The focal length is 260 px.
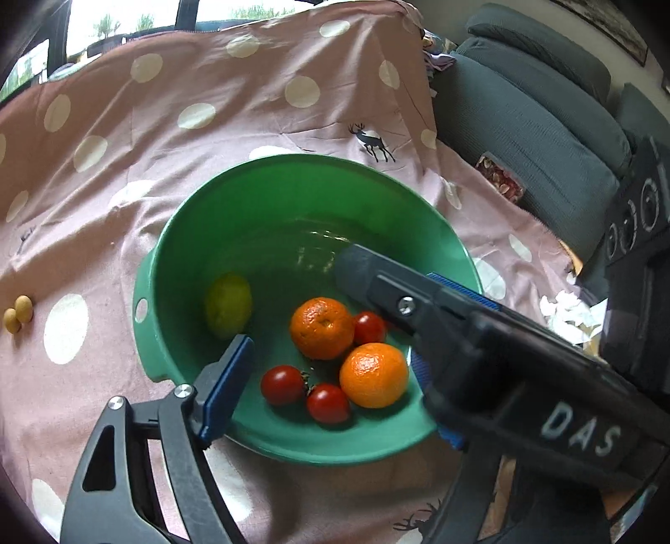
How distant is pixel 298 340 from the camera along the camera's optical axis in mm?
167

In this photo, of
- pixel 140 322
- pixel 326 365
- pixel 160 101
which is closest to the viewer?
pixel 140 322

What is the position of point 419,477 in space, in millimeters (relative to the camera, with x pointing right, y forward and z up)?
(62, 139, -151)

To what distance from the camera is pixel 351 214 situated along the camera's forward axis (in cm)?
23.5

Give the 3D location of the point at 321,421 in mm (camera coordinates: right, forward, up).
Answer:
(-9, 144, -94)

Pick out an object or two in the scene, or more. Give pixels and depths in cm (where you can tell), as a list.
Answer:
- tabletop [105, 126]
- green bowl [268, 176]: 18.7 cm
- oranges [374, 375]: 14.8 cm

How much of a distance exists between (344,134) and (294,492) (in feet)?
1.65

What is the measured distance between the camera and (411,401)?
15.0 centimetres

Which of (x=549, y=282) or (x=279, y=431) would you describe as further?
(x=549, y=282)

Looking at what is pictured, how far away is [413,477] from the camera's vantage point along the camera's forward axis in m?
0.14

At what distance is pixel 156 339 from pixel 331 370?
0.12m

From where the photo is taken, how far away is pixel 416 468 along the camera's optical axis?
14.3 cm

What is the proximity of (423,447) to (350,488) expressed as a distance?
64mm

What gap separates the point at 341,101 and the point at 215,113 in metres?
0.24

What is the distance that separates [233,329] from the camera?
6.48 inches

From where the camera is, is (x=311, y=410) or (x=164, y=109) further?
(x=164, y=109)

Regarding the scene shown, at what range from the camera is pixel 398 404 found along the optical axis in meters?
0.15

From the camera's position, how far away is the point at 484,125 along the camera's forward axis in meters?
0.48
